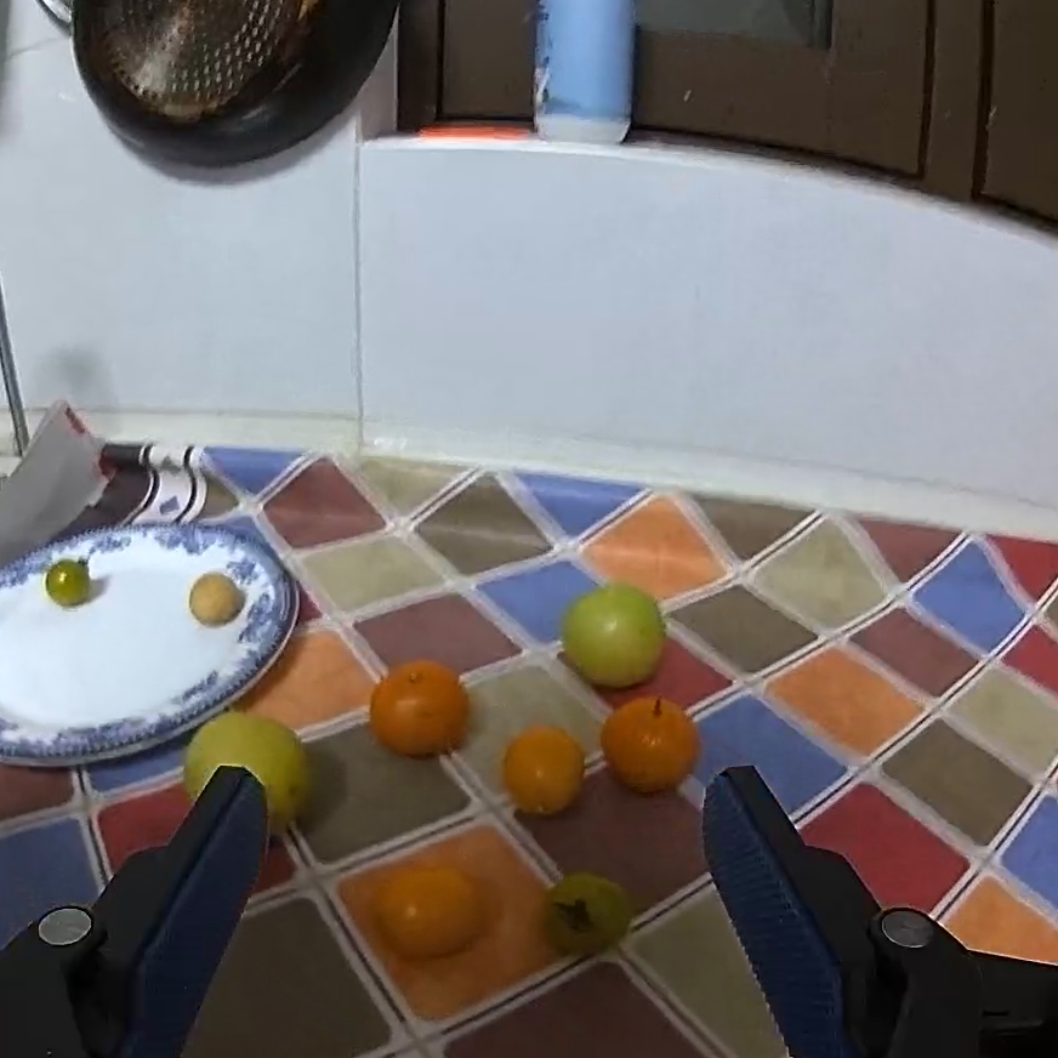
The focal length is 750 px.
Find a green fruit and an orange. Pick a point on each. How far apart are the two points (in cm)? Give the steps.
Green fruit: at (612, 632), depth: about 34.1 cm
Orange: at (416, 714), depth: about 30.4 cm
Gap in the image plane: about 9.2 cm
Depth gap = 34.1 - 30.4 = 3.7 cm
Total distance = sqrt(gap in the image plane^2 + depth gap^2) = sqrt(9.2^2 + 3.7^2) = 9.9 cm
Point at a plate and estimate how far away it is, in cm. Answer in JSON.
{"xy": [33, 681], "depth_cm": 33.8}
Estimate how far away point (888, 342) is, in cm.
40.8
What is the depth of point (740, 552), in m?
0.450
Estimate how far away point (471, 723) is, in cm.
33.7
